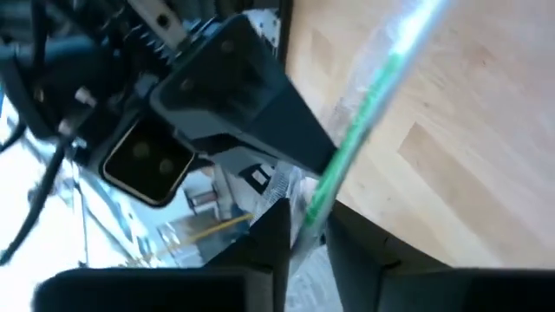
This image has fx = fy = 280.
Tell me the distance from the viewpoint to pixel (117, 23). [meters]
0.120 meters

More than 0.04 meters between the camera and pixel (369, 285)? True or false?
true

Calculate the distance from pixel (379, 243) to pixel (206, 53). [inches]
3.9 inches

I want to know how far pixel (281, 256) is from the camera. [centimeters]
6.9 centimeters

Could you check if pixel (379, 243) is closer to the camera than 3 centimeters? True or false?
false

